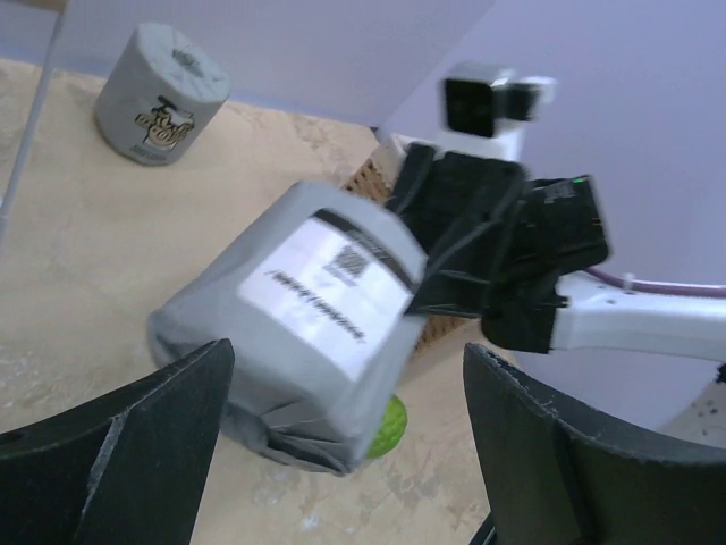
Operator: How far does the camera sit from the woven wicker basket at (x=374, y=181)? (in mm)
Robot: 572 mm from the camera.
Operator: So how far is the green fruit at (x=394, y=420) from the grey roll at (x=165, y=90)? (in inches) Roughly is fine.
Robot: Roughly 16 in in a straight line.
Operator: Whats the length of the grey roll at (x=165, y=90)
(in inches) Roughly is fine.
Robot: It comes to about 6 in.
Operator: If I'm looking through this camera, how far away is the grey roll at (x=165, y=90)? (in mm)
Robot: Close to 439 mm.
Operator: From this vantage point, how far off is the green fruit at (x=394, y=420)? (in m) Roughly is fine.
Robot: The green fruit at (x=394, y=420) sits about 0.46 m away.
